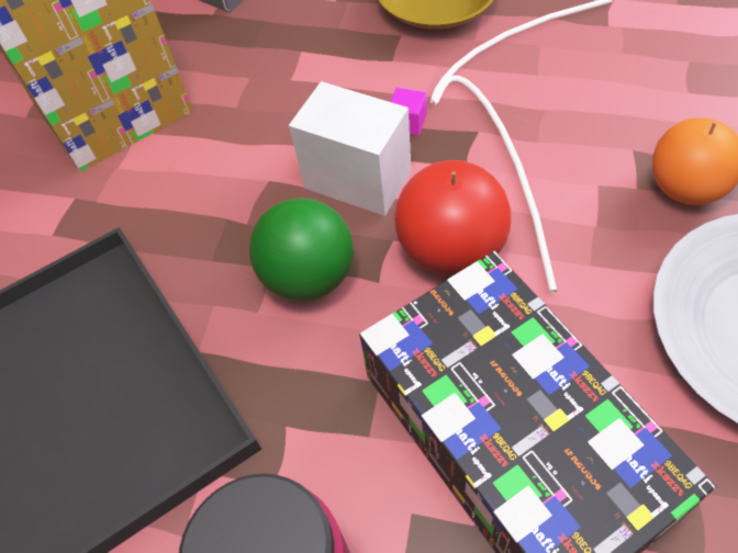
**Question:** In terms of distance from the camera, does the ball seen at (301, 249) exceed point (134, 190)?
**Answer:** Nope.

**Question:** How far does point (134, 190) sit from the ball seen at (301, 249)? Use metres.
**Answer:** Around 0.185m.

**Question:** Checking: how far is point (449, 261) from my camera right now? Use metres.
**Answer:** Around 0.455m.

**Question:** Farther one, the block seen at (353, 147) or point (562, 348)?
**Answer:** The block seen at (353, 147).

